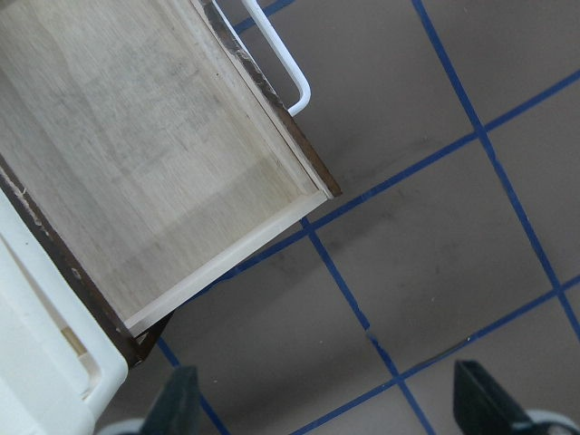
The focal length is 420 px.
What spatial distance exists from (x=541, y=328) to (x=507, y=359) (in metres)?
0.061

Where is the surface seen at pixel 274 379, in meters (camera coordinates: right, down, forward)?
(-0.028, 0.216, 0.551)

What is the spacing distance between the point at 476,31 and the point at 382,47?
4.38 inches

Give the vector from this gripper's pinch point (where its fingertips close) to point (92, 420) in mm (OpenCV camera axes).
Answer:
(-138, 69, 103)

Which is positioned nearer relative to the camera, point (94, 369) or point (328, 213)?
point (94, 369)

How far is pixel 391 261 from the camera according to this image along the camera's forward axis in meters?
0.530

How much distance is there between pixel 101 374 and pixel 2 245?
0.108m

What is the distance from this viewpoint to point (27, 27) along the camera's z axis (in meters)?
0.360

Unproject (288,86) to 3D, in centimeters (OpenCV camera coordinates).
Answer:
(-0.8, -15.1, 49.3)

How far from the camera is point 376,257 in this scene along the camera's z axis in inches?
20.83

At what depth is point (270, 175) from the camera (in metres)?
0.386

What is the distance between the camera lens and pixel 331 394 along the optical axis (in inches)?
21.95

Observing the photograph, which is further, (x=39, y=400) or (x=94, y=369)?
(x=94, y=369)

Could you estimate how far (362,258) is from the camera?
0.528 metres

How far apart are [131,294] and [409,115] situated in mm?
364

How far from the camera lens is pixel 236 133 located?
38.3 centimetres

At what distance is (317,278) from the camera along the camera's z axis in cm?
53.0

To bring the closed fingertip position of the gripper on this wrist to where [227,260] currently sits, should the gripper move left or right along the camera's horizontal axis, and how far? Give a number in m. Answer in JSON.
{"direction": "left", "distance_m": 0.070}

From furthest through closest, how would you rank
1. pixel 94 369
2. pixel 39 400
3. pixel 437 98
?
pixel 437 98 > pixel 94 369 > pixel 39 400

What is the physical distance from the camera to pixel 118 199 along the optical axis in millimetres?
381

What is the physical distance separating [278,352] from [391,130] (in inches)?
12.44

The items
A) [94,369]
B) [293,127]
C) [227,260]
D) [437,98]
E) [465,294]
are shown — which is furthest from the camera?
[465,294]

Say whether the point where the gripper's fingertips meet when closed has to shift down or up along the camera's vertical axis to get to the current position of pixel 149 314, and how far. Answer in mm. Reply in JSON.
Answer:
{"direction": "down", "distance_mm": 26}

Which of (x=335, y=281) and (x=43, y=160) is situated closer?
(x=43, y=160)

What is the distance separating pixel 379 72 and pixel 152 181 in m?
0.288

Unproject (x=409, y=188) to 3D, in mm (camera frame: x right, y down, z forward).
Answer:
(140, -32, 516)

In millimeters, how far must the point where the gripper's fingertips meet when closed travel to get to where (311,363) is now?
413
